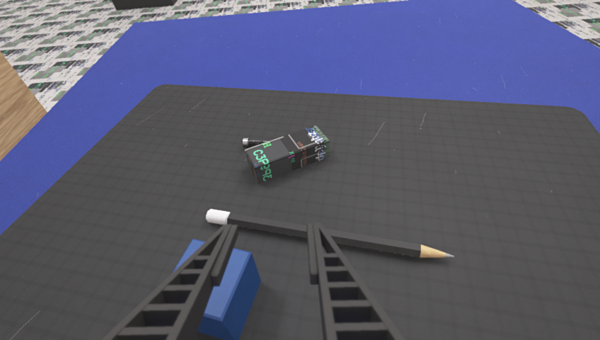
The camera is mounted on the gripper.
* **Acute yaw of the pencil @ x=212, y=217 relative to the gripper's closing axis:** 14°
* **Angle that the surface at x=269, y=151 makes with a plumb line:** 90°
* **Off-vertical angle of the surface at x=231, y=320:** 0°
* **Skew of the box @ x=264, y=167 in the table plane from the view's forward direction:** 68°
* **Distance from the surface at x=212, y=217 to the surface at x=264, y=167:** 5 centimetres
